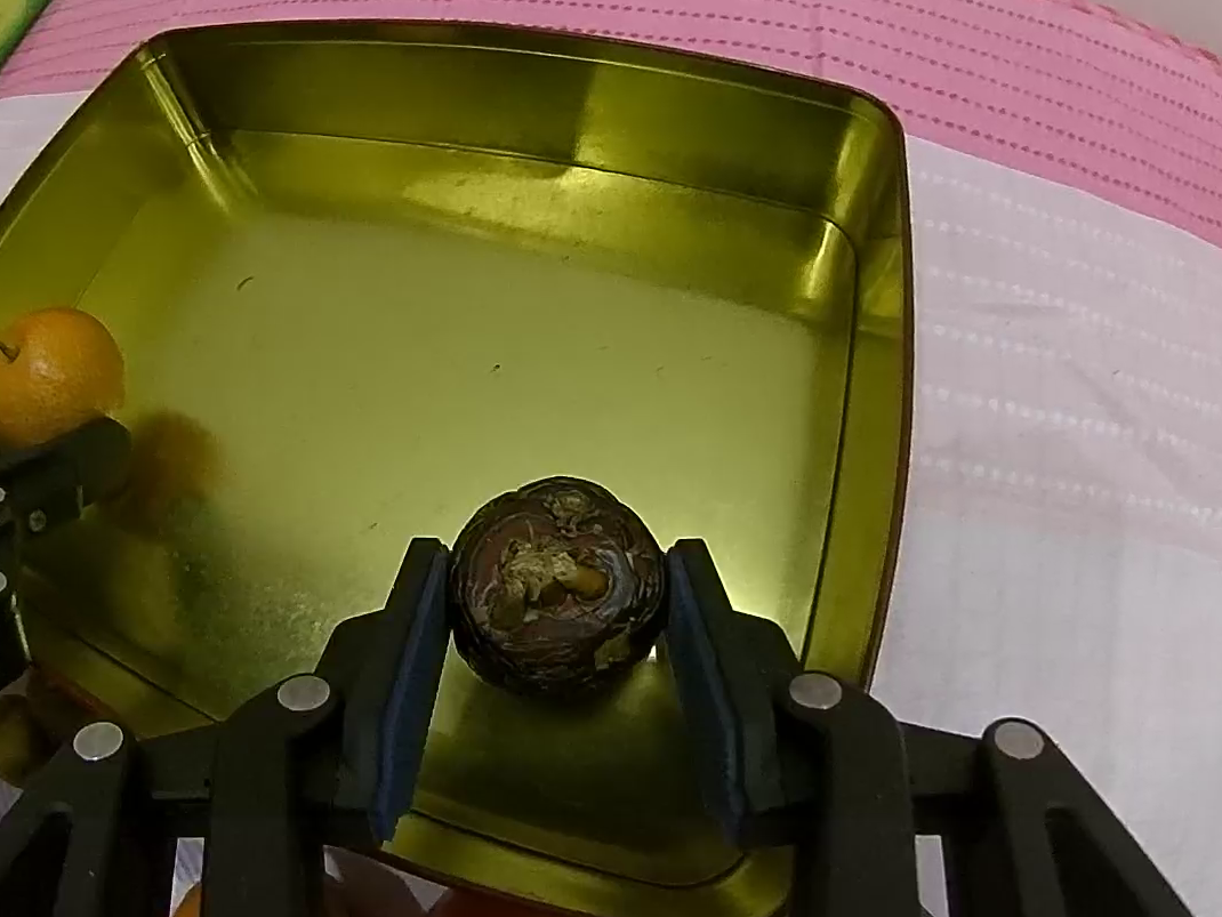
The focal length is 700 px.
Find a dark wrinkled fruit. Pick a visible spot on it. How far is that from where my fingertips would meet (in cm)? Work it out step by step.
Where the fingertips would meet: at (559, 571), depth ≈ 12.9 cm
Dark wrinkled fruit: at (555, 569), depth ≈ 10.7 cm
Ahead = object depth - fingertip depth = 10.7 - 12.9 = -2.2 cm
Right of the fingertips ≈ -0.1 cm
Down from the fingertips ≈ -0.7 cm
Straight-line distance = √(ahead² + right² + down²) = √((-2.2)² + (-0.1)² + (-0.7)²) = 2.3 cm
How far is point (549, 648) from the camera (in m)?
0.104
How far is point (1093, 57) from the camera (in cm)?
22.7
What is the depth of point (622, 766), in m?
0.129
